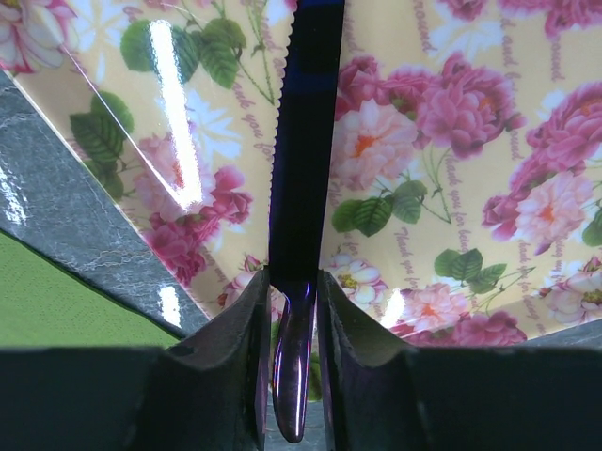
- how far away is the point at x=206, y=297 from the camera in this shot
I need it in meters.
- 0.150 m
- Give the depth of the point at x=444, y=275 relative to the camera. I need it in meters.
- 0.163 m
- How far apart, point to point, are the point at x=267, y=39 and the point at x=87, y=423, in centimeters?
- 10.7 cm
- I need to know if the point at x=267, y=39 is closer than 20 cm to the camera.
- yep
